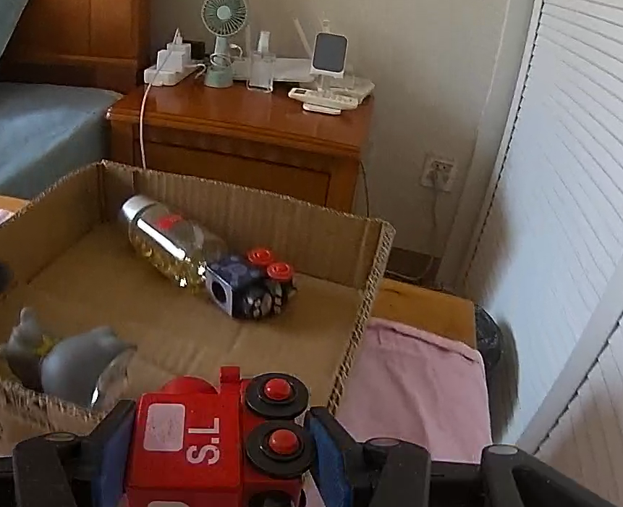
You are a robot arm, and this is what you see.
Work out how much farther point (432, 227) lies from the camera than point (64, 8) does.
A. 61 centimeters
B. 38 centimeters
B
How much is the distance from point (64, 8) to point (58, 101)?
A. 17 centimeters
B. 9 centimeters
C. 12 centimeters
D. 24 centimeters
D
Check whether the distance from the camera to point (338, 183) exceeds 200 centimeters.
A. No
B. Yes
A
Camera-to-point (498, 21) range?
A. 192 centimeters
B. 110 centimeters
B
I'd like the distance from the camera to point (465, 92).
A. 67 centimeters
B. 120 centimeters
B
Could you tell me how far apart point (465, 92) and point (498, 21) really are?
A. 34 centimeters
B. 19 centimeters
B
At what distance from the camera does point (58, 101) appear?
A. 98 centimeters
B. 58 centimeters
A
